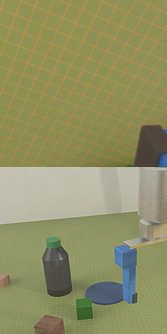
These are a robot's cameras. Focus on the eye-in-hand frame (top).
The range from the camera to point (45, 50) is 16.7 centimeters.
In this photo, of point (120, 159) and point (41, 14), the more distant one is point (120, 159).
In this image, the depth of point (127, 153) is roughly 21.9 centimeters.
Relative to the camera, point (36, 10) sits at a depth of 15.4 centimeters.
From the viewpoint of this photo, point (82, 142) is 20.7 centimeters away.
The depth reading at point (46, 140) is 20.1 centimeters.
